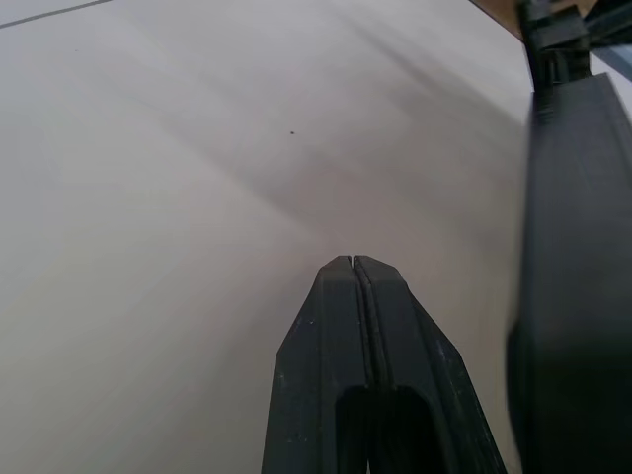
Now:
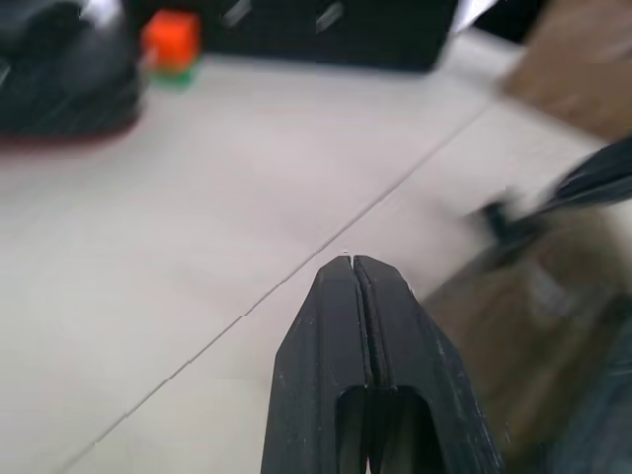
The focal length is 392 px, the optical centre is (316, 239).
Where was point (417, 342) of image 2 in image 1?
on the gripper
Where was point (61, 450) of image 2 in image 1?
out of view
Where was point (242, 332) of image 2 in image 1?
out of view
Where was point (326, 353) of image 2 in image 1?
on the gripper
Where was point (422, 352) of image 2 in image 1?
on the gripper
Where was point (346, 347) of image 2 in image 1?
on the gripper
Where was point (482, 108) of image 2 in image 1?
out of view
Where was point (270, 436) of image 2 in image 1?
on the gripper
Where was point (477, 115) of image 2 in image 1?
out of view
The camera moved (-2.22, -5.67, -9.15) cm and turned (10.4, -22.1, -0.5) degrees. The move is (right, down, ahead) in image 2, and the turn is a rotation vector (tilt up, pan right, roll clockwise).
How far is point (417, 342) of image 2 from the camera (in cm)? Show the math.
Match in image 1: it moves with the camera, so can't triangulate
Depth by eye ≈ 6.5 cm
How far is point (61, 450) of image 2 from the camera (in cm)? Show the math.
Match in image 1: out of view, so can't triangulate
Depth by eye ≈ 14.9 cm
